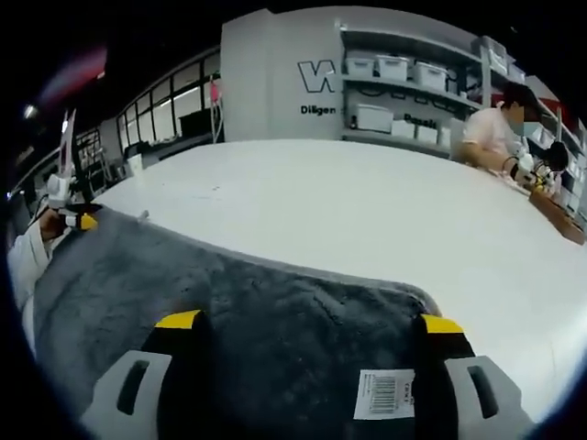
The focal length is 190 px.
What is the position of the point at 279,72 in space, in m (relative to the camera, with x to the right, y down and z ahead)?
(-0.314, -2.002, 1.915)

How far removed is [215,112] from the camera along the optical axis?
6.926ft

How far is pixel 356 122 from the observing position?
180.3 cm

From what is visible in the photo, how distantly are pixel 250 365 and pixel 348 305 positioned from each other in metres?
0.08

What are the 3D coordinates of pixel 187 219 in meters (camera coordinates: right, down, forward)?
(-0.165, -0.010, 0.240)

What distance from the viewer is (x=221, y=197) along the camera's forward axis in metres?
0.30

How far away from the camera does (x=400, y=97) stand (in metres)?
1.72

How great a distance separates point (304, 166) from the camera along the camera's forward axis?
16.67 inches

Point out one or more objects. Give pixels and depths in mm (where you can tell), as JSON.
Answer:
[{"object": "white barcode label", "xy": [382, 394]}, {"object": "towel", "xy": [248, 313], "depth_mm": 122}, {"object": "sleeve", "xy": [26, 261]}]

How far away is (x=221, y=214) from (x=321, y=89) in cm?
242.7

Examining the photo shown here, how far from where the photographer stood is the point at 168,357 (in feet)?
0.17

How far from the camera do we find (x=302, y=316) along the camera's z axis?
120 millimetres

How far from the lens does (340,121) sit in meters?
2.11

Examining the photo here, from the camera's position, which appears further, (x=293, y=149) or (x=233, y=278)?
(x=293, y=149)

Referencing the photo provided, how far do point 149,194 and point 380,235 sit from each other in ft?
1.57

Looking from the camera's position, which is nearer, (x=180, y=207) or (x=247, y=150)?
(x=180, y=207)

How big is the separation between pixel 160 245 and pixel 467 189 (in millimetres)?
603

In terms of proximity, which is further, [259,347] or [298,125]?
[298,125]
